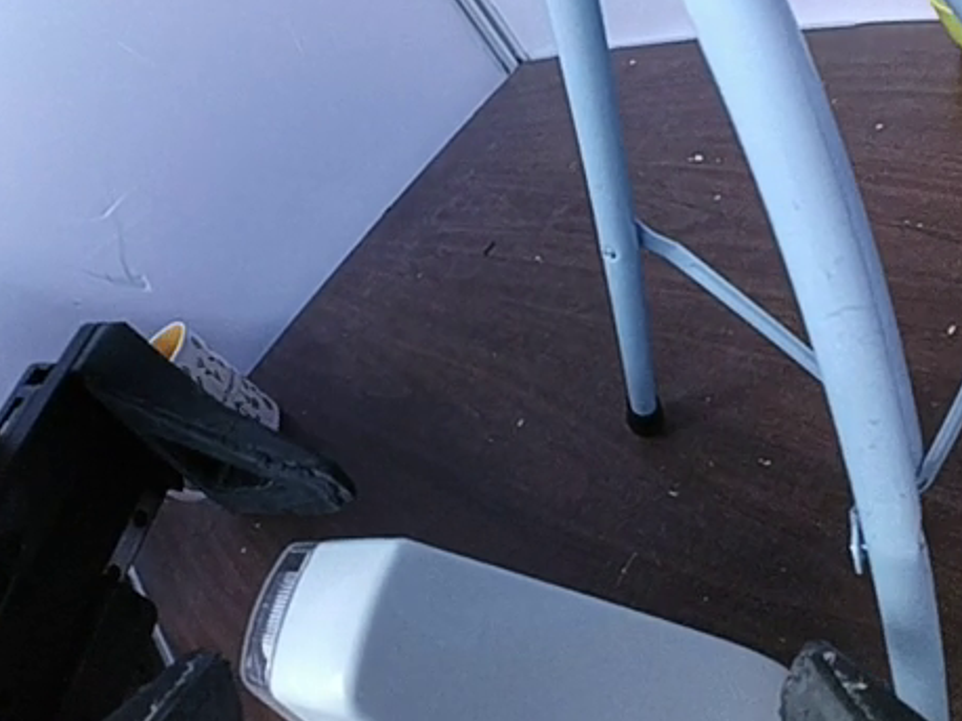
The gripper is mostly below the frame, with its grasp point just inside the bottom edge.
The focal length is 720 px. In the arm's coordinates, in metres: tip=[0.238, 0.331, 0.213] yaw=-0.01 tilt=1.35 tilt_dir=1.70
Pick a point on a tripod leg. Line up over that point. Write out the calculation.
Tripod leg: at (801, 236)
Where the gripper would land: below the picture
Error right in the picture ≈ 0.063 m
Error up in the picture ≈ 0.050 m
Picture right, in the arm's axes = (cos(yaw), sin(yaw)) = (cos(-0.01), sin(-0.01)) = (1.000, -0.010)
Picture up, in the arm's axes = (-sin(yaw), cos(yaw)) = (0.010, 1.000)
Move = error right · picture right + error up · picture up = 0.063 · (1.000, -0.010) + 0.050 · (0.010, 1.000) = (0.064, 0.049) m
New position = tip + move = (0.238, 0.331) + (0.064, 0.049) = (0.302, 0.380) m
Length of the move = √(0.064² + 0.049²) = 0.081 m
Already lined up (within 0.02 m)? 0.081 ≥ 0.02, so no
